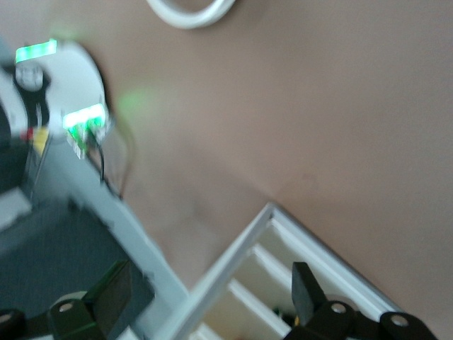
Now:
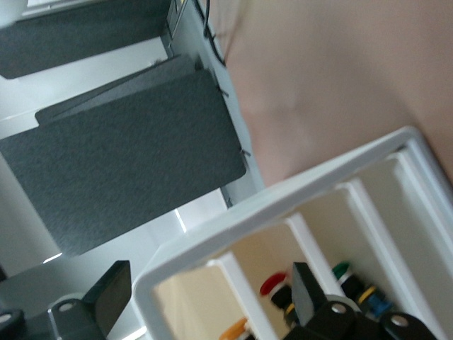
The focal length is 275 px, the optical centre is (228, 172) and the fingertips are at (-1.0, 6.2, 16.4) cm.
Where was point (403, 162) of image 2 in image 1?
[276, 224]
